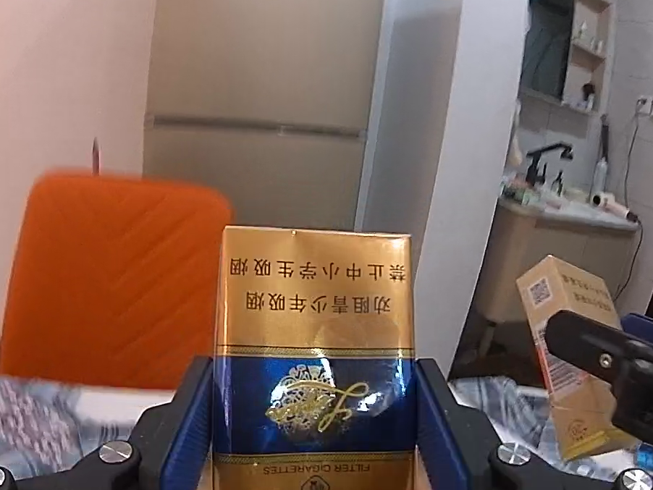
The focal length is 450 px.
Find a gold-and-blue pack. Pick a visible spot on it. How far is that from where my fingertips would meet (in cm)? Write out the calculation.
Where the fingertips would meet: at (308, 368), depth ≈ 13.1 cm
Gold-and-blue pack: at (313, 339), depth ≈ 11.1 cm
Ahead = object depth − fingertip depth = 11.1 − 13.1 = -2.0 cm
Right of the fingertips ≈ 0.1 cm
Down from the fingertips ≈ -1.3 cm
Distance = √(ahead² + right² + down²) = √((-2.0)² + 0.1² + (-1.3)²) = 2.4 cm
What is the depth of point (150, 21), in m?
1.235
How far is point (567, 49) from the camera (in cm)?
153.6
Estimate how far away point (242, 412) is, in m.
0.104
